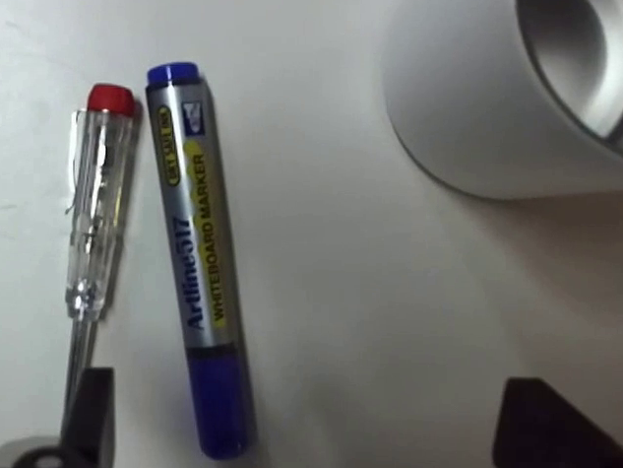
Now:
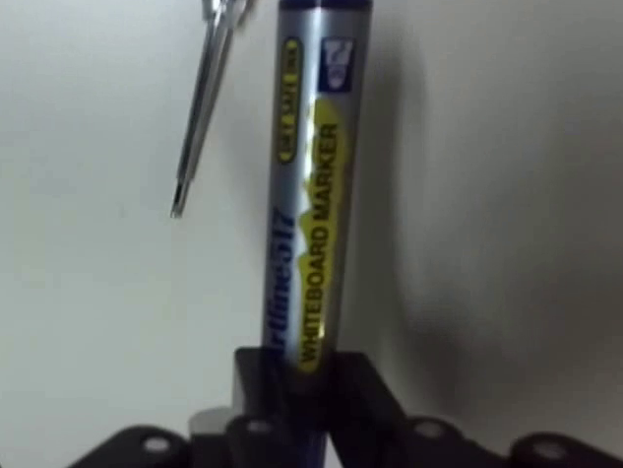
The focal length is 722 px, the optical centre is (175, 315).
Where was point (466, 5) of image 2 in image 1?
[291, 289]
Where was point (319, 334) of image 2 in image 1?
moved
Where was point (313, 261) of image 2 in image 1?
moved
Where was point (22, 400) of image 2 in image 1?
out of view
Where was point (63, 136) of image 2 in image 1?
out of view
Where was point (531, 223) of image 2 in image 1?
[393, 467]
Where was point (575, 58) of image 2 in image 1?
[390, 323]
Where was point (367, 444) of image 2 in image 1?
on the gripper
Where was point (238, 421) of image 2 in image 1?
on the gripper
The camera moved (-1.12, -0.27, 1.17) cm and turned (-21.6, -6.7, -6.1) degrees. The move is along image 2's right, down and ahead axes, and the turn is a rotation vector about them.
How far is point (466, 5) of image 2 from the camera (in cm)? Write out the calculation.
Same point in image 1: (291, 289)
Lens distortion: small
Corrected for the turn = (291, 289) rotated by (21.6, 6.7, 6.1) degrees = (413, 14)
Shift in x = 413 - 466 = -53 px
Pixels from centre = 413 - 175 = 238 px
Depth = (focal length * move right - pixels from centre * move ahead) / shift = (722 * (-1.12) - 238 * 1.17) / (-53) = (-808.64 - 278.46) / (-53) = -1087.1 / (-53) = 20.5 cm
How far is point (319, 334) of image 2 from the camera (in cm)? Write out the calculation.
Same point in image 1: it moved, so can't triangulate
Depth by eye: about 16.2 cm
